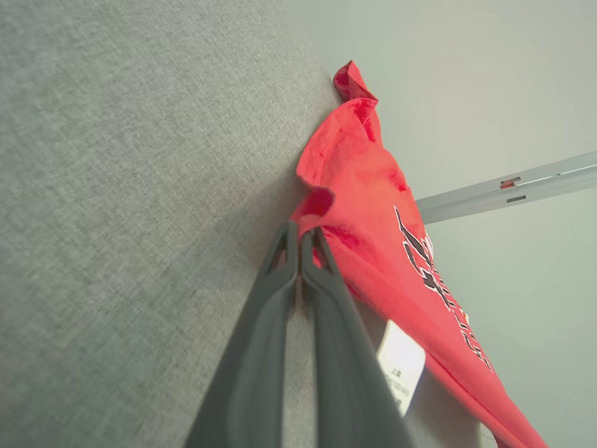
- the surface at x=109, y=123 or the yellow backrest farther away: not found
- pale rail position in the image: x=550, y=177
